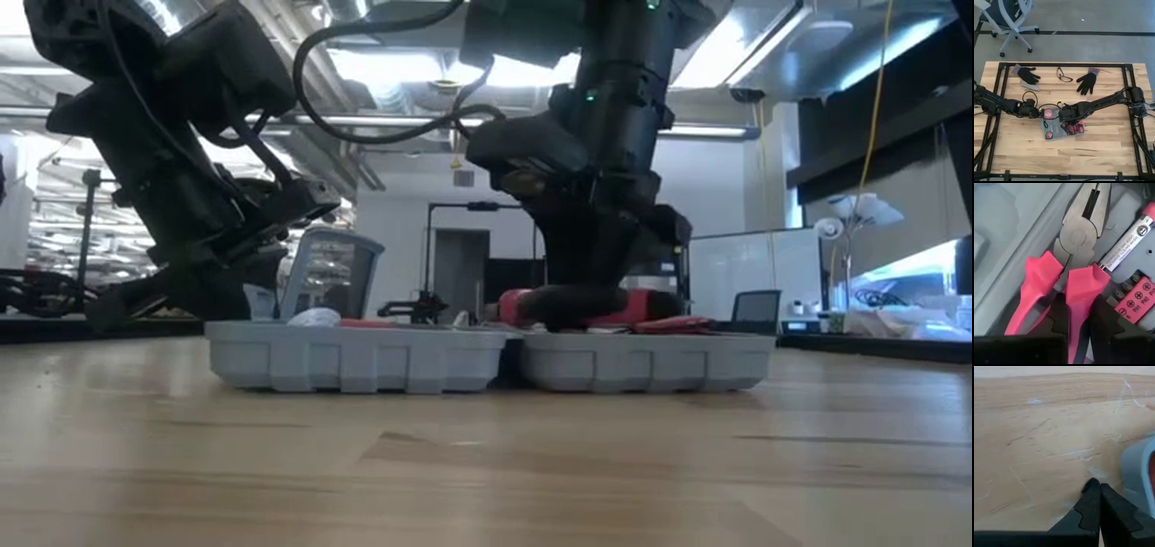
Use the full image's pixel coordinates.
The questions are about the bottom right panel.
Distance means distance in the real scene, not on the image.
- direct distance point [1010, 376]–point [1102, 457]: 0.06 m
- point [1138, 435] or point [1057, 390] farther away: point [1138, 435]
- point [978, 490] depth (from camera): 0.08 m
